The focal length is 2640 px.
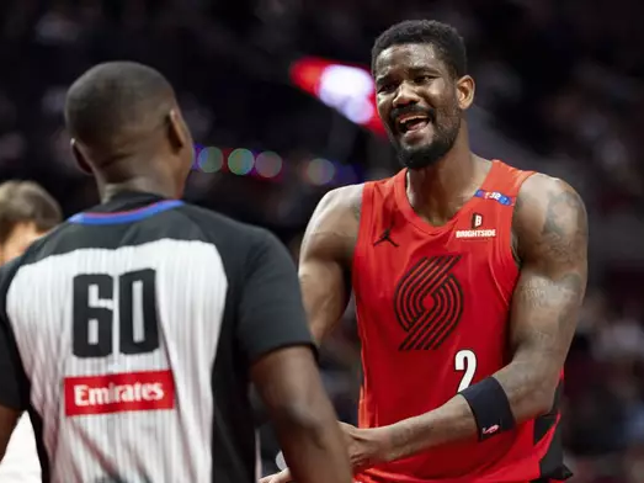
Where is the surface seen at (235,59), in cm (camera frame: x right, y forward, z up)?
(-90, 2754, 189)

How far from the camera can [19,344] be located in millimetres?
6473

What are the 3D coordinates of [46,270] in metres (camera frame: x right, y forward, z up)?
(-0.67, 6.44, -0.07)

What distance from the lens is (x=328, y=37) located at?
93.5 feet

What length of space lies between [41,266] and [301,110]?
70.0 ft

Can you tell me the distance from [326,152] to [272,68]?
1.26 m

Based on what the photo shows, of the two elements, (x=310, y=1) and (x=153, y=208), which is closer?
(x=153, y=208)

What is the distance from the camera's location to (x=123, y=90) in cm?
651

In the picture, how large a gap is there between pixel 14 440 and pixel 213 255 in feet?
13.4

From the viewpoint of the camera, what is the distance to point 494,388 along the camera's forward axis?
27.4 ft

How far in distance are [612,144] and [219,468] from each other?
76.1 feet

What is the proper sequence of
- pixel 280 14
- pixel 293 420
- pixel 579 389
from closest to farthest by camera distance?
pixel 293 420, pixel 579 389, pixel 280 14

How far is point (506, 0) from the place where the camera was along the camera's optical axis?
3176 centimetres

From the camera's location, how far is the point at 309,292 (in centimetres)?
934

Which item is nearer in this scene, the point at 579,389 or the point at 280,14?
the point at 579,389

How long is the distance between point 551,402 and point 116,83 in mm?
2648

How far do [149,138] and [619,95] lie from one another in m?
24.1

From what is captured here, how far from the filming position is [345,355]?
894 inches

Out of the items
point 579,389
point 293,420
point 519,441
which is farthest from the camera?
point 579,389

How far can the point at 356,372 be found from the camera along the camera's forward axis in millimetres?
21564

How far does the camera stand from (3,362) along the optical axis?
648 cm

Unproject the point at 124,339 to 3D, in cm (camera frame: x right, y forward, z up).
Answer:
(-47, 626, -23)

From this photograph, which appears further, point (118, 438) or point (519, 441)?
point (519, 441)
